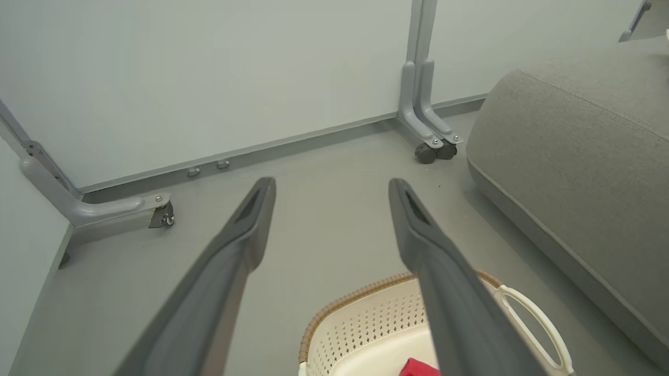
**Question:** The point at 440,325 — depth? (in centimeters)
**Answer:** 6.8

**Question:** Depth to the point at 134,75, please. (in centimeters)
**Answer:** 57.8

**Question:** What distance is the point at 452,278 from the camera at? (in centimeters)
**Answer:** 7.1

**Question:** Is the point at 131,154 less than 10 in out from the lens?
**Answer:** No

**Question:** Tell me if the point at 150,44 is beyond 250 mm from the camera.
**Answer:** Yes

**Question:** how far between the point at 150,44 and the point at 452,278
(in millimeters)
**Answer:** 713

